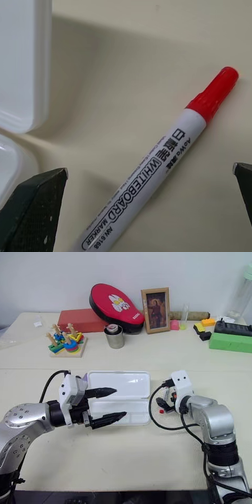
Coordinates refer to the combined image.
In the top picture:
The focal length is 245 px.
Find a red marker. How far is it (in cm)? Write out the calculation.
Pixel: (146, 180)
Endpoints: (133, 171), (156, 189)
Size in pixels = sqrt((156 - 133)^2 + (189 - 171)^2) = 29 px
Actual size: about 1.4 cm
Depth = focal length * actual size / size in pixels = 245 * 1.4 / 29 = 11.8 cm
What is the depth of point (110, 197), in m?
0.12
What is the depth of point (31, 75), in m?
0.12
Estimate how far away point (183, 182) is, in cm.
12.3
